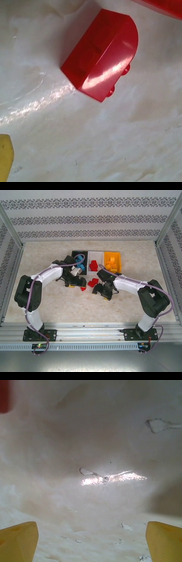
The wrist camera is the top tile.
[request] To center the rounded red brick at pixel 101,55 on the gripper's axis, what sideways and vertical motion is required?
a. 0.003 m left and 0.028 m down b. 0.003 m left and 0.028 m up
[reply] b. 0.003 m left and 0.028 m up
[request] Looking down the gripper's axis, how far ahead of the tips is the rounded red brick at pixel 101,55?
a. 0.035 m b. 0.020 m
[reply] a. 0.035 m
